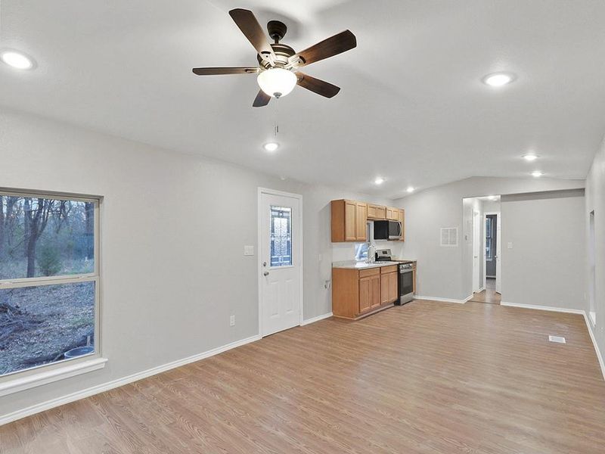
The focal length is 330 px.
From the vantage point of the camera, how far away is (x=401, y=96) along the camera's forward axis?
2.75 meters

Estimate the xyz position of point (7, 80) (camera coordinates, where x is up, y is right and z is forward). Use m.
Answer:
(0.99, -1.99, 2.20)

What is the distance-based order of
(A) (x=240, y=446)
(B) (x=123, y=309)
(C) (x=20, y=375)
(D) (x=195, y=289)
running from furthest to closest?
(D) (x=195, y=289)
(B) (x=123, y=309)
(C) (x=20, y=375)
(A) (x=240, y=446)

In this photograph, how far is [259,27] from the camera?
4.85ft

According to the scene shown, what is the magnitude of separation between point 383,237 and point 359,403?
4.60m

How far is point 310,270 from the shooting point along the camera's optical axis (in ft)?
18.0

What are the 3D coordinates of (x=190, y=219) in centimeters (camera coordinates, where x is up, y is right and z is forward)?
(8, -130, 376)

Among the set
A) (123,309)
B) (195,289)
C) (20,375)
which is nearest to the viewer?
(20,375)

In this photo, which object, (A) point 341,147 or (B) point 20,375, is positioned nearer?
(B) point 20,375

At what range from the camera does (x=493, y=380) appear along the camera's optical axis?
3.21 metres

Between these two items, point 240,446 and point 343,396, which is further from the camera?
point 343,396

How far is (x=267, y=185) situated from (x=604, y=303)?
407cm

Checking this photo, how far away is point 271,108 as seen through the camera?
114 inches

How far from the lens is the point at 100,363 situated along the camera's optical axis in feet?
9.78

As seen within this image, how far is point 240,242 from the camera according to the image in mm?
4336

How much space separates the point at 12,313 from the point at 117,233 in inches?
39.2

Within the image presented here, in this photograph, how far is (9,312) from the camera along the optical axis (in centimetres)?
264

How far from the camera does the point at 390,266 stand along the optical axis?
6562 millimetres

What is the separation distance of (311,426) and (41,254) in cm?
267

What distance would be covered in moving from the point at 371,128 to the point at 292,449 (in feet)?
9.79

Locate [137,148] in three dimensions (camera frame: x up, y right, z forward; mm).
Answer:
(798, -1685, 3318)

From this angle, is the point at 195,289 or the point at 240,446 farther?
the point at 195,289

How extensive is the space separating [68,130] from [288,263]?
3242 mm
